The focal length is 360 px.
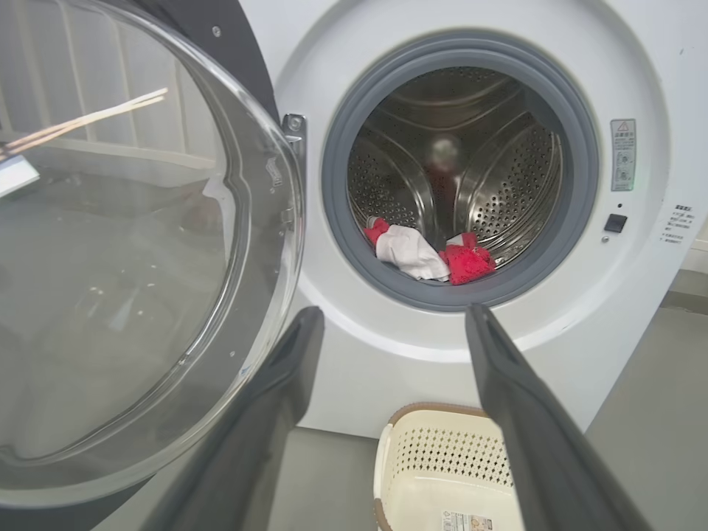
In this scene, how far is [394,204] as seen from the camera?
2.762 ft

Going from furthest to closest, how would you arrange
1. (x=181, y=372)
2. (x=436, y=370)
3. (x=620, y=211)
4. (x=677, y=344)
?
(x=677, y=344), (x=436, y=370), (x=620, y=211), (x=181, y=372)

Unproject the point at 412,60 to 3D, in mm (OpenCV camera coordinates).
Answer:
(64, -221, 392)

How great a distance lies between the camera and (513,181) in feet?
2.460

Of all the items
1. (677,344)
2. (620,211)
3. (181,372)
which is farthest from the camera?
(677,344)

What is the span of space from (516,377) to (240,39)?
35.3 cm

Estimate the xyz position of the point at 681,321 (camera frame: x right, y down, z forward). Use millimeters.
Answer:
(1182, 199, 1144)

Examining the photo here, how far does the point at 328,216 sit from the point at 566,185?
1.005ft

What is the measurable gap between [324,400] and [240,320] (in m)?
0.322

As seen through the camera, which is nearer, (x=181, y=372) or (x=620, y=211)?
(x=181, y=372)

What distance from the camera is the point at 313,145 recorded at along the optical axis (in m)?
0.453

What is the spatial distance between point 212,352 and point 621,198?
48.5 cm

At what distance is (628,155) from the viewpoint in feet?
1.262

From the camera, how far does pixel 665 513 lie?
53.2 centimetres

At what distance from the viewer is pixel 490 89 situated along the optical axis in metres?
0.670

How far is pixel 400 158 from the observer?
2.607ft

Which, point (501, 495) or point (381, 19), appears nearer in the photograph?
point (381, 19)

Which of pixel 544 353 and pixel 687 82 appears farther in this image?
pixel 544 353

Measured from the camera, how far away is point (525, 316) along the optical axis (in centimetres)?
49.2

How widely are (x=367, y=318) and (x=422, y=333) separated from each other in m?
0.086

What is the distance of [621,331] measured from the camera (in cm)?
45.6

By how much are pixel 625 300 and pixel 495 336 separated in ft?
1.574

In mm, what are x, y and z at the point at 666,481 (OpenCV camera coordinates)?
(598, 416, 588)
